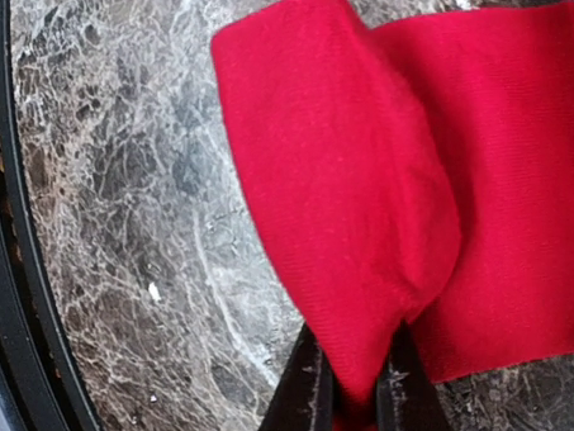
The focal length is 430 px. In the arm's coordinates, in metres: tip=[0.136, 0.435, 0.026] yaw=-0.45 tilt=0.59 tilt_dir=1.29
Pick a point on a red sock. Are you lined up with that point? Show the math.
Red sock: at (541, 146)
Where the gripper would land: (355, 340)
Error right in the image ≈ 0.037 m
Error up in the image ≈ 0.038 m
Image right, in the arm's axes = (cos(yaw), sin(yaw)) = (cos(-0.45), sin(-0.45)) = (0.900, -0.435)
Image up, in the arm's axes = (-sin(yaw), cos(yaw)) = (0.435, 0.900)
Move = error right × image right + error up × image up = 0.037 × (0.900, -0.435) + 0.038 × (0.435, 0.900) = (0.050, 0.018) m
New position = tip + move = (0.136, 0.435) + (0.050, 0.018) = (0.186, 0.453) m
Distance to move = √(0.050² + 0.018²) = 0.053 m
Lined up (within 0.02 m)? 0.053 ≥ 0.02, so no
